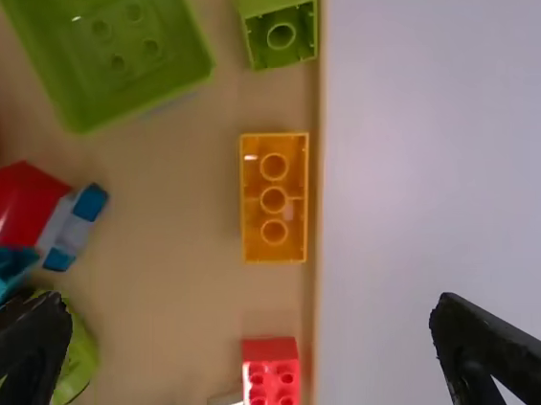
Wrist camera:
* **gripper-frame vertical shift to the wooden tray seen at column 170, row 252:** 5.5 centimeters down
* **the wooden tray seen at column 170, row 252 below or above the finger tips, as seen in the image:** above
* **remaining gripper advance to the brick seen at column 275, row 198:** 8.7 centimeters
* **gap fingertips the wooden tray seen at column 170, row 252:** 12.0 centimeters
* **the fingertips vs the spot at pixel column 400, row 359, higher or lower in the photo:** higher
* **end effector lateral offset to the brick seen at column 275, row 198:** 1.4 centimeters to the right
